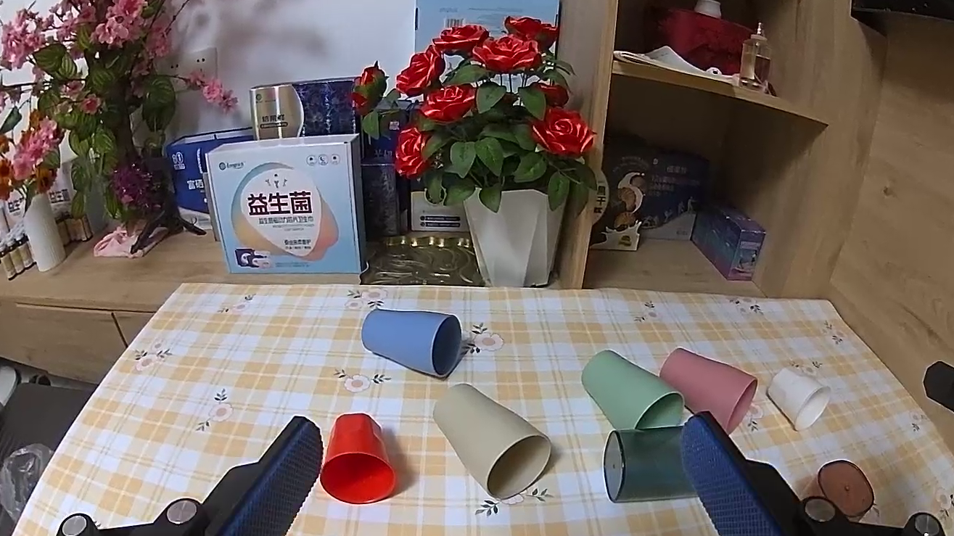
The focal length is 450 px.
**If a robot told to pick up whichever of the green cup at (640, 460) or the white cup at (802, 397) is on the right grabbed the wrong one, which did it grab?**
The green cup

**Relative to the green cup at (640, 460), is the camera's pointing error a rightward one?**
No

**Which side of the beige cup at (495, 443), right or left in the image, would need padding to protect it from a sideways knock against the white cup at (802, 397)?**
Right

